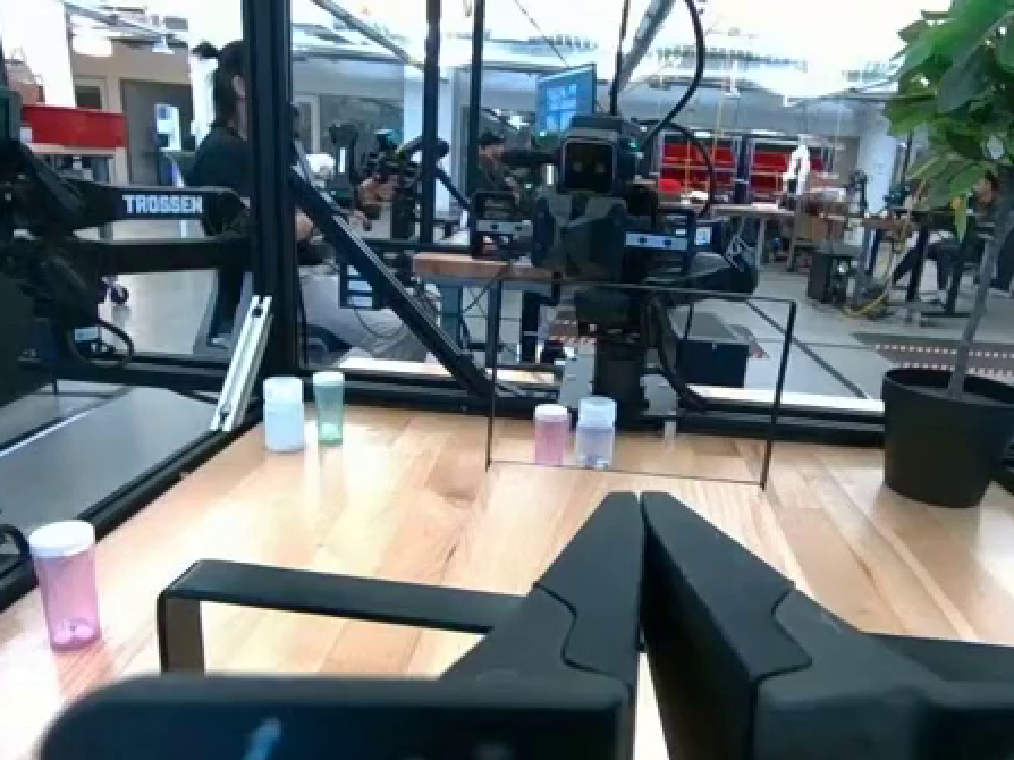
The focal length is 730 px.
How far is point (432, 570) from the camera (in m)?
0.461
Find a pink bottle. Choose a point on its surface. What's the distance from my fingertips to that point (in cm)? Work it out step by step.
Where the fingertips would meet: at (638, 528), depth ≈ 10.9 cm
Pink bottle: at (60, 543), depth ≈ 36.0 cm
Forward = object depth − fingertip depth = 36.0 − 10.9 = 25.1 cm
Right of the fingertips ≈ -26.3 cm
Down from the fingertips ≈ 5.1 cm
Distance = √(forward² + right² + down²) = √(25.1² + (-26.3)² + 5.1²) = 36.7 cm
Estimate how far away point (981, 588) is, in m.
0.492
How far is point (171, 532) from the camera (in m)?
0.485
